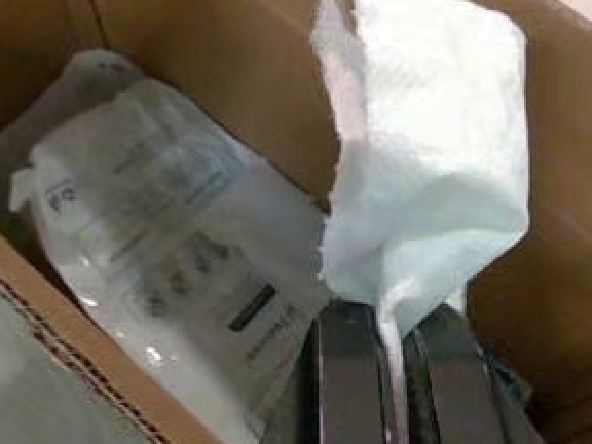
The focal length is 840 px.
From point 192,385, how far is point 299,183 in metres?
0.15

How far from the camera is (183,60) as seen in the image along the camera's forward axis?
52.3 cm

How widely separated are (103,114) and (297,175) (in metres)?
0.13

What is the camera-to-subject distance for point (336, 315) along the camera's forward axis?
96mm

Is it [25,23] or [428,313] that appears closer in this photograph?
[428,313]

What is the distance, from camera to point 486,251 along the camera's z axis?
9.8 cm

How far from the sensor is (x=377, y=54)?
0.09m

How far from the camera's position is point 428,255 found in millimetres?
94

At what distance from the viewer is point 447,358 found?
88mm

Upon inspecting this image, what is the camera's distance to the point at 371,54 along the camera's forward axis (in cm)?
8.8

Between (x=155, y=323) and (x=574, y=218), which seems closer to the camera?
(x=574, y=218)

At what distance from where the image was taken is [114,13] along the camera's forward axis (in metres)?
0.54

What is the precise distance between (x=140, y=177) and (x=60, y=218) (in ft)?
0.23

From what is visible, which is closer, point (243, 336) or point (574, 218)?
point (574, 218)

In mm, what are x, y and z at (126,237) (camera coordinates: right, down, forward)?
(-97, 9, 479)

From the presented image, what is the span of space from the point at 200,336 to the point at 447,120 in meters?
0.40

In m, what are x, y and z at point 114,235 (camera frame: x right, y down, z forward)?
(-0.102, 0.007, 0.473)

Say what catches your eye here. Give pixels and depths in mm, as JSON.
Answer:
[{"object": "flat white plastic packet", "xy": [161, 249], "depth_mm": 493}, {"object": "crumpled white paper towel", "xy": [420, 155], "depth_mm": 87}]
